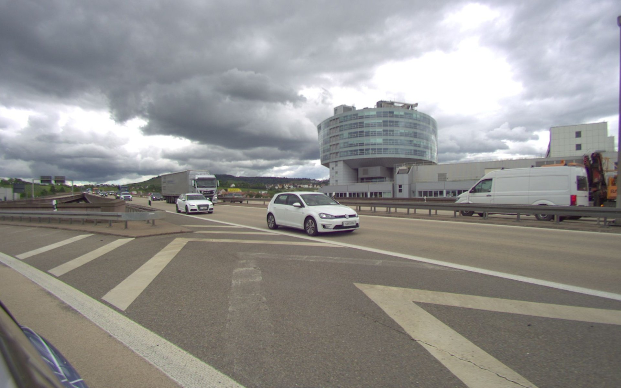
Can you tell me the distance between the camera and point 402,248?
27.3ft

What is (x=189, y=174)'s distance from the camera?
3795cm

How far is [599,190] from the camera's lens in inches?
524

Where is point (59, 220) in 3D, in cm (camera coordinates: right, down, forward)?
(-1221, 133, 1603)

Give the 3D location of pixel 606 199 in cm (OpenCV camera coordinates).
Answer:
(1221, 25, 1310)

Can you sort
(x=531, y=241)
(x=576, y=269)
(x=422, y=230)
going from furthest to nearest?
(x=422, y=230) → (x=531, y=241) → (x=576, y=269)

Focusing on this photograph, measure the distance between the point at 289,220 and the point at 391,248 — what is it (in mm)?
4146

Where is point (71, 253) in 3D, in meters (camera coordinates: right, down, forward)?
(-6.74, 1.71, 9.30)

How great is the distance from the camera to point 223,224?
16799 millimetres

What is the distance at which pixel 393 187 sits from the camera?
78.3 metres

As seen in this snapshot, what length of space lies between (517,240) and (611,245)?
1960mm

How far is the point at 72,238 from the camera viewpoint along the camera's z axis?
13063mm

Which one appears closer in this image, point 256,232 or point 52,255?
point 52,255

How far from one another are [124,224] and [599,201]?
19.2 m

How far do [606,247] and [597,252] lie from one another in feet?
2.89

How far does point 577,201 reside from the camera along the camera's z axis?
544 inches

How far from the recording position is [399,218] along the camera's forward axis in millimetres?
16600

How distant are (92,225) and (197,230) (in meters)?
6.90

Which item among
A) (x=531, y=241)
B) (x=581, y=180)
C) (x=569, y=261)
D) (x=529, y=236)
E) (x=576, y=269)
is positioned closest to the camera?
(x=576, y=269)

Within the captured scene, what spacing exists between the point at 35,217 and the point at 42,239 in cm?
601

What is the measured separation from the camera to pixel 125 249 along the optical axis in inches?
379

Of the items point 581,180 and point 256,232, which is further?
point 581,180

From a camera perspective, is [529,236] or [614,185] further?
[614,185]
